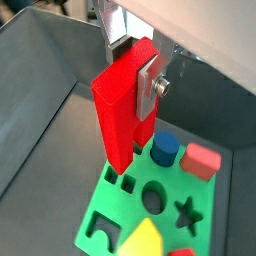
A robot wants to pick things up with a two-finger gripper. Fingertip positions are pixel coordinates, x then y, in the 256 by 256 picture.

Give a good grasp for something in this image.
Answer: [[157, 174], [164, 128]]

